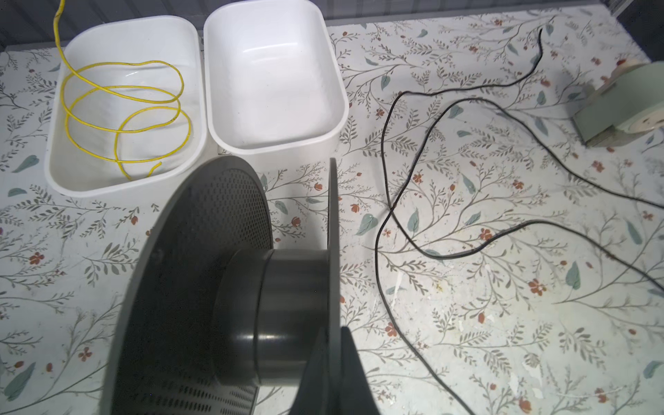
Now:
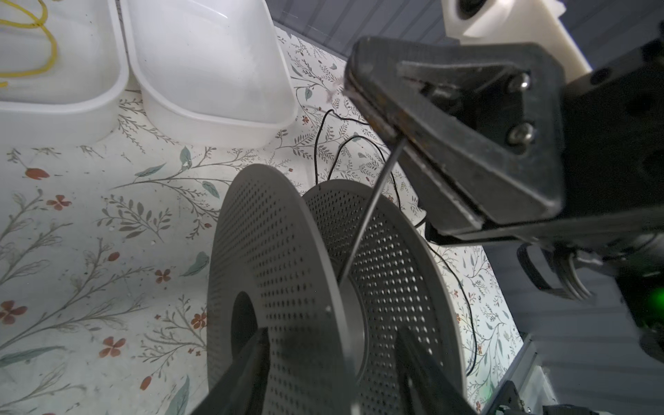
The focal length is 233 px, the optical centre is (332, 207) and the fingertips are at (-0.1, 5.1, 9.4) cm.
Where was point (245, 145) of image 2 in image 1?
[309, 160]
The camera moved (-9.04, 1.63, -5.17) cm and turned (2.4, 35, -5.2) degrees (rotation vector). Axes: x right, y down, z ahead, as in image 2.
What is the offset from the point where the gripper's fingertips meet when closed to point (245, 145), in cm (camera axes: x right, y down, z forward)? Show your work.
Same point in image 1: (309, 160)
Lens distortion: small
Without the rotation = (309, 160) rotated by (-2.4, -35, 5.2) degrees = (140, 148)
Parallax in x = 140 − 245 = -105 px
Pixels from centre = 140 − 332 = -192 px
Depth = (focal length × move right − pixels from centre × move ahead) ÷ parallax = (233 × (-9.04) − (-192) × (-5.17)) ÷ (-105) = (-2106.32 − 992.64) ÷ (-105) = -3098.96 ÷ (-105) = 29.5 cm
Right of the camera ≈ -11.1 cm
Down from the camera ≈ -7.4 cm
From the fingertips = (right, down, depth) − fingertips = (-11.1, -7.4, 29.5) − (-0.1, 5.1, 9.4) = (-11.0, -12.5, 20.1) cm
Between the fingers? no
